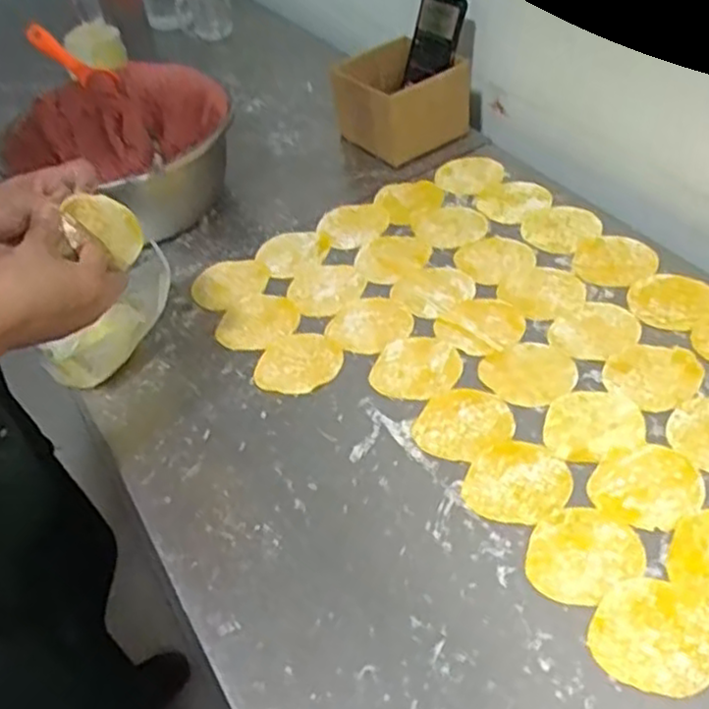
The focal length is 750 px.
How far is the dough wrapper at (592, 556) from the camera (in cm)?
57.7
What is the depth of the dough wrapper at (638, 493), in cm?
61.2
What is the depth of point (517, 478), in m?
0.63
